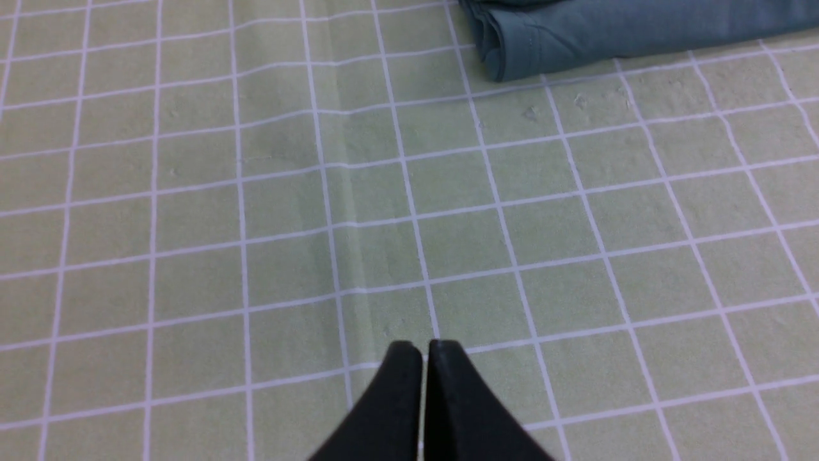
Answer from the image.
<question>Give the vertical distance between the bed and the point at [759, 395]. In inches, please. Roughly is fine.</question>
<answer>Its height is 0 inches.</answer>
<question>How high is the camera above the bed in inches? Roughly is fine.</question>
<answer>It's 11 inches up.</answer>
